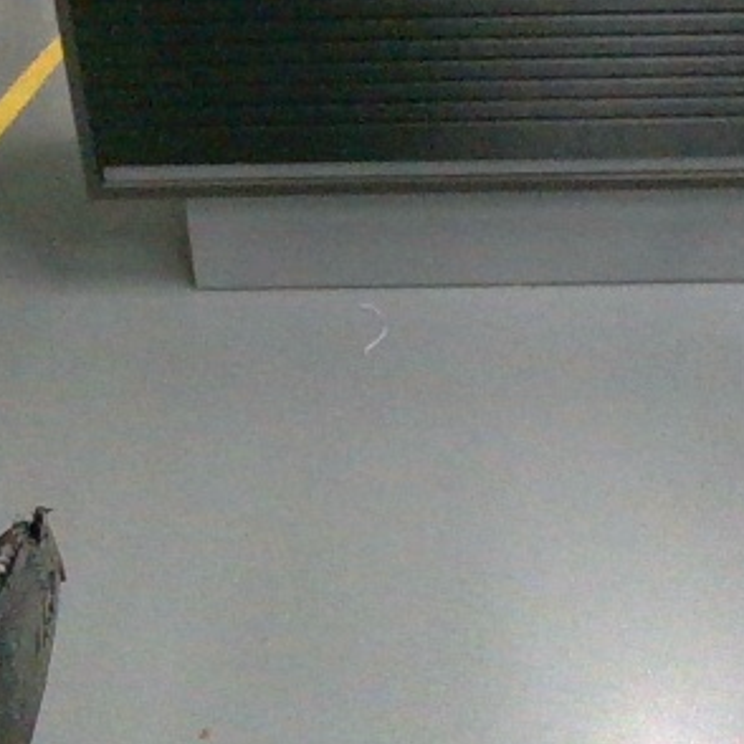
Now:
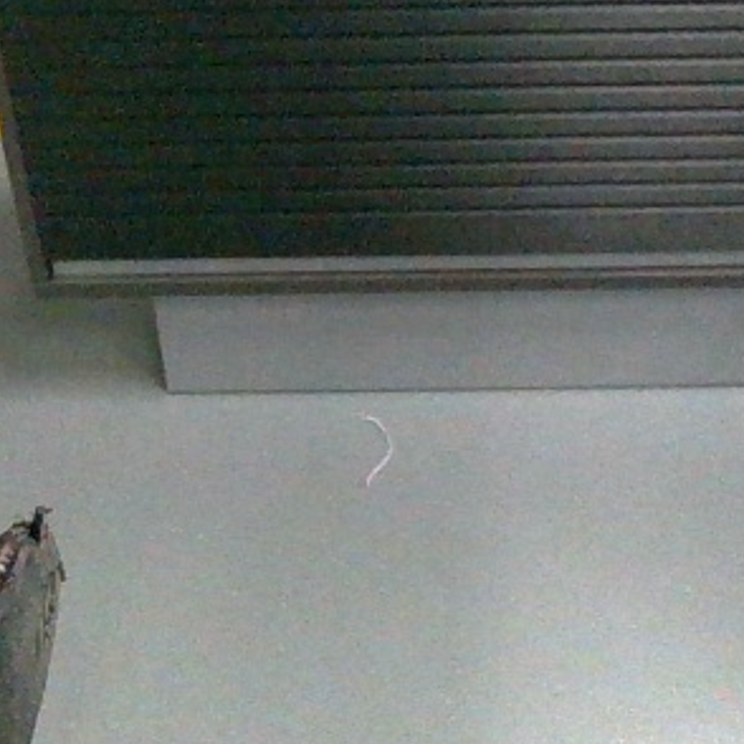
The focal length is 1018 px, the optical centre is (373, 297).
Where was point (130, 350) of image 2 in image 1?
[163, 255]
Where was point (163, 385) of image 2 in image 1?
[192, 284]
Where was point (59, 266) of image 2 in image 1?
[111, 172]
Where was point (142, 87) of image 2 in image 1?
[187, 16]
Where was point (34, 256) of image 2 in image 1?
[89, 165]
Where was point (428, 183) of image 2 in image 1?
[428, 99]
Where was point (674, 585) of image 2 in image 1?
[638, 432]
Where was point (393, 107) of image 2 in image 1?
[398, 33]
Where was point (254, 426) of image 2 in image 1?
[278, 319]
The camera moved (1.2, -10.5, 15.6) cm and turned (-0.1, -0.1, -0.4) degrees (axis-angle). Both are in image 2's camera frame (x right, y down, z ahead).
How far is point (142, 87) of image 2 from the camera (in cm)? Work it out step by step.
Match in image 1: (187, 16)
Lens distortion: small
Corrected for the turn = (187, 16) rotated by (0.1, 0.1, 0.4) degrees = (191, 13)
Shift in y = 13 − 87 = -74 px
Pixels from centre = 13 − 297 = -284 px
Depth = (focal length × move down − pixels from centre × move ahead) ÷ shift = (1018 × (-10.5) − (-284) × 15.6) ÷ (-74) = (-10689 − (-4430.4)) ÷ (-74) = -6258.6 ÷ (-74) = 84.6 cm
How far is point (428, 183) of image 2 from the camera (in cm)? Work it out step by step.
Match in image 1: (428, 99)
Lens distortion: small
Corrected for the turn = (428, 99) rotated by (0.1, 0.1, 0.4) degrees = (431, 98)
Shift in y = 98 − 183 = -85 px
Pixels from centre = 98 − 297 = -199 px
Depth = (focal length × move down − pixels from centre × move ahead) ÷ shift = (1018 × (-10.5) − (-199) × 15.6) ÷ (-85) = (-10689 − (-3104.4)) ÷ (-85) = -7584.6 ÷ (-85) = 89.2 cm
